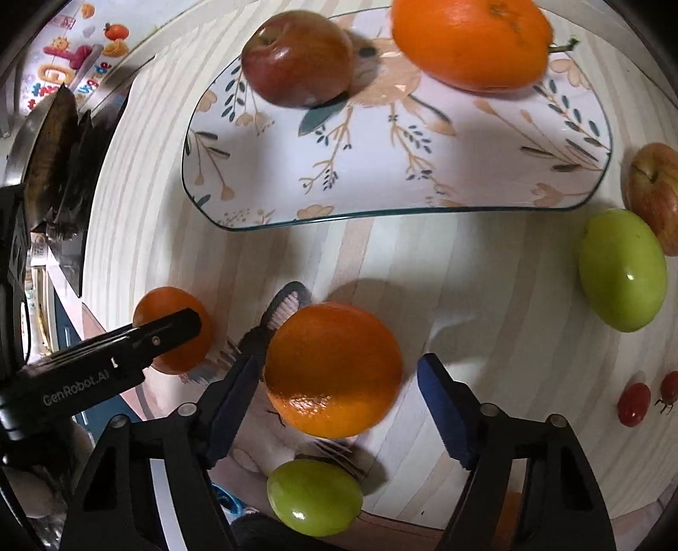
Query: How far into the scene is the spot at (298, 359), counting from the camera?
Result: 10.2 cm.
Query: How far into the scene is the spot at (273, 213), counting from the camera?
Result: 12.9 cm.
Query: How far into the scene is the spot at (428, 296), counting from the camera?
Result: 12.9 cm.
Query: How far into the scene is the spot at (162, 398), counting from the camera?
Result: 21.0 cm.
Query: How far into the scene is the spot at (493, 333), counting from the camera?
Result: 11.8 cm.
